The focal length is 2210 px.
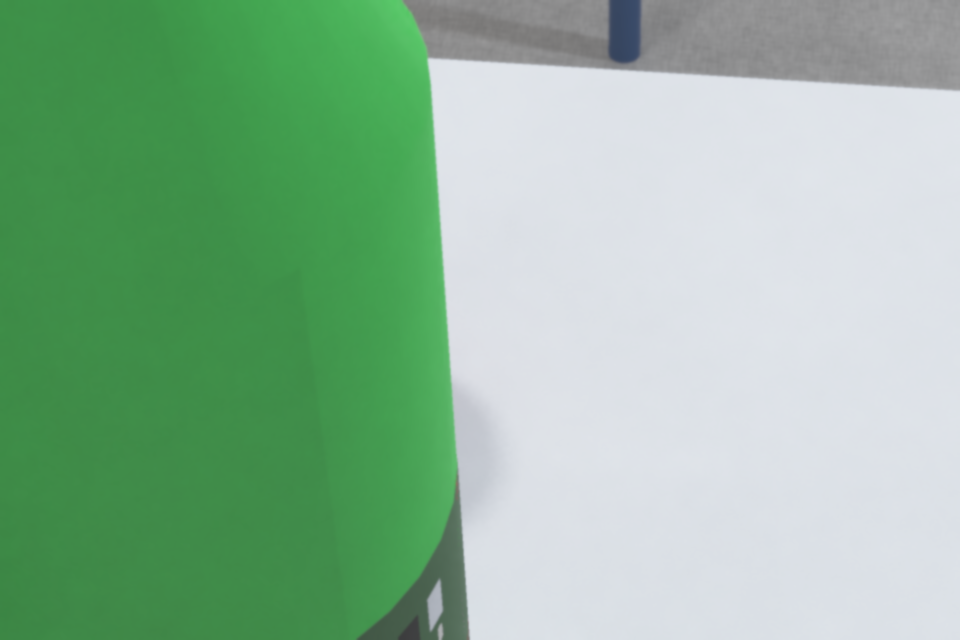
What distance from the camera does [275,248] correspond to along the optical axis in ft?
0.881

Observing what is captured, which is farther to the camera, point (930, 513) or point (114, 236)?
point (930, 513)

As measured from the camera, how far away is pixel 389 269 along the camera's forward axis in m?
0.287

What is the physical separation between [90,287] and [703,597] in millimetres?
286

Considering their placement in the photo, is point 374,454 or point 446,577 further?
point 446,577

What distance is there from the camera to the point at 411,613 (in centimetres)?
33.7

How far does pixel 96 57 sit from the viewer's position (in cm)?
25.5

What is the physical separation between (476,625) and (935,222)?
0.183m

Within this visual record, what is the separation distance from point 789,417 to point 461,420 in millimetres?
83

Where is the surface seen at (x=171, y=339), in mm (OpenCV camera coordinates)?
(-37, 2, 268)

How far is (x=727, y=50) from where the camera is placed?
191.4 centimetres

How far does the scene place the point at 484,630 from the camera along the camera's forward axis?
51.7 cm

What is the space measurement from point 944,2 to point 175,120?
5.793 feet

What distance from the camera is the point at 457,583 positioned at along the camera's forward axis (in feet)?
1.171

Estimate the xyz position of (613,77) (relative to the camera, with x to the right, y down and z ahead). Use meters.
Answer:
(0.040, -0.072, 0.656)

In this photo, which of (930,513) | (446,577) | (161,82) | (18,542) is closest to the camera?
(161,82)

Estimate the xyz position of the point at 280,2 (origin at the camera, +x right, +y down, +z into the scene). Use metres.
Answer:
(-0.024, -0.038, 0.267)

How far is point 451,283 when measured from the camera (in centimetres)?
59.8

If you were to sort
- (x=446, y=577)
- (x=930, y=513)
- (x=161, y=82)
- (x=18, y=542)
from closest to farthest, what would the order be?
(x=161, y=82) → (x=18, y=542) → (x=446, y=577) → (x=930, y=513)

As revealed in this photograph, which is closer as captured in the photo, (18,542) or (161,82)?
(161,82)

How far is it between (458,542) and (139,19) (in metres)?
0.127

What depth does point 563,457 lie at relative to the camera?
55.4 cm
